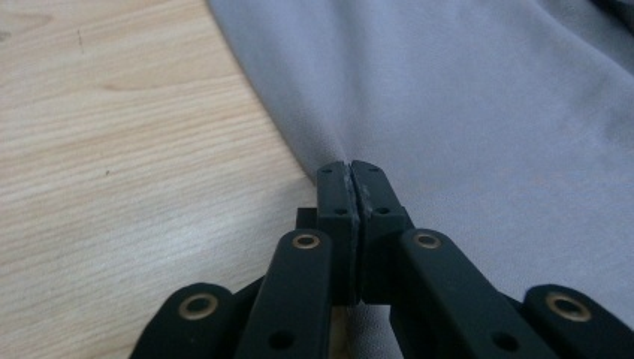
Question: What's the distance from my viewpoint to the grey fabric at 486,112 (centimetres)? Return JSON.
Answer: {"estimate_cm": 12.8}

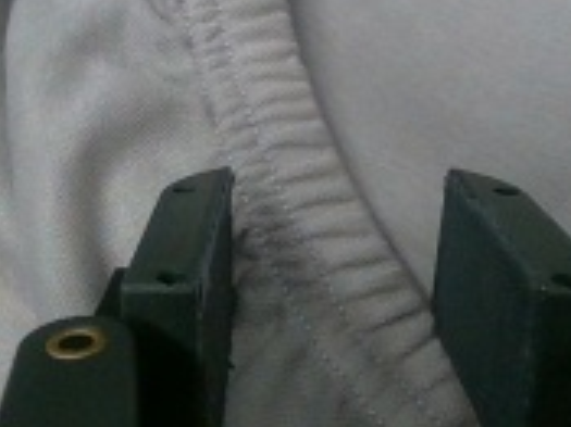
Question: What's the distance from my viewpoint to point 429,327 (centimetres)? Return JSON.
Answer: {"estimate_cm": 9.5}

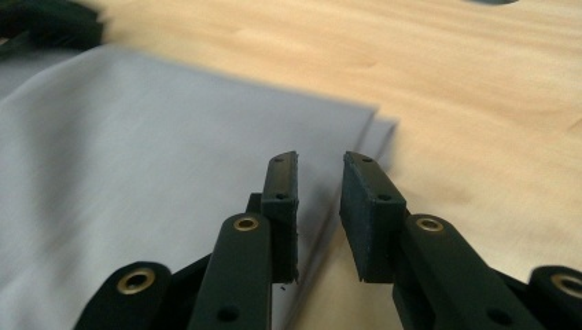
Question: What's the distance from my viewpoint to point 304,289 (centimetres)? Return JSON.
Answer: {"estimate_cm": 11.7}

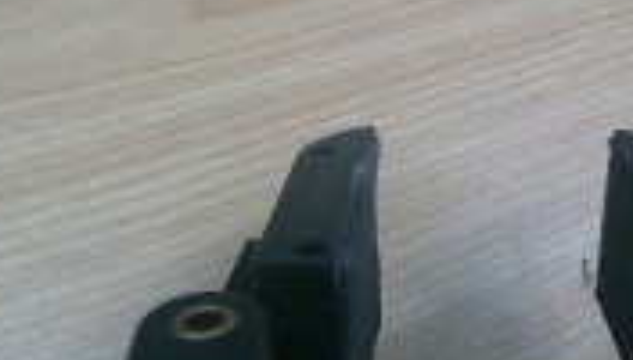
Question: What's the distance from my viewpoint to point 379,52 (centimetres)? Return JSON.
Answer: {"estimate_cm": 15.4}

